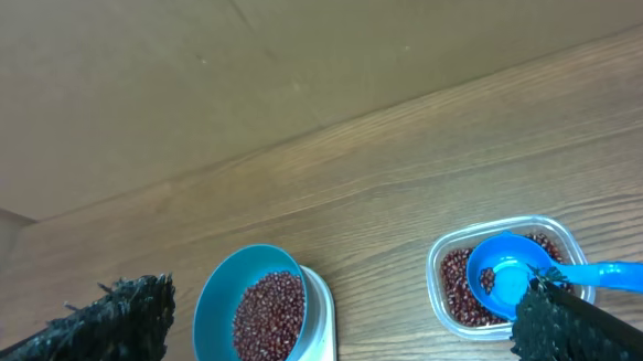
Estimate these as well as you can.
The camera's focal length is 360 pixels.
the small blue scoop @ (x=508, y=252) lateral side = right
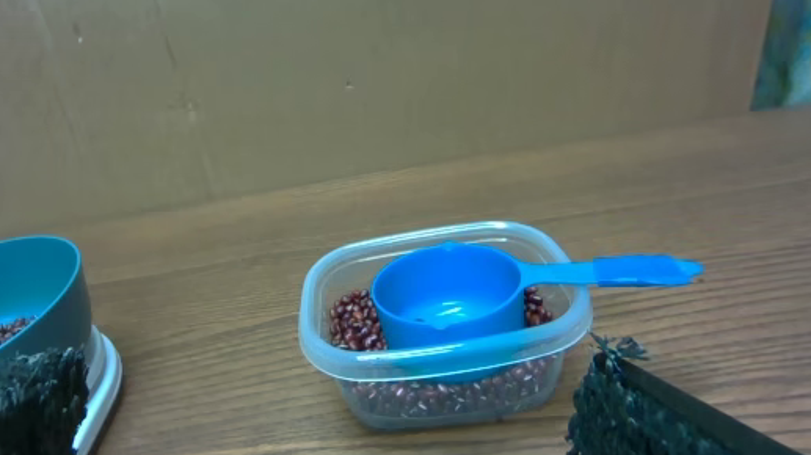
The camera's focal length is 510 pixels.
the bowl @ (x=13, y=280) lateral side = left
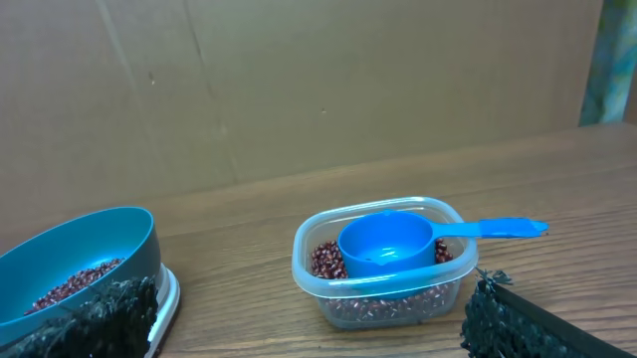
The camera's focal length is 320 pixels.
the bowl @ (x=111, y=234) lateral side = left
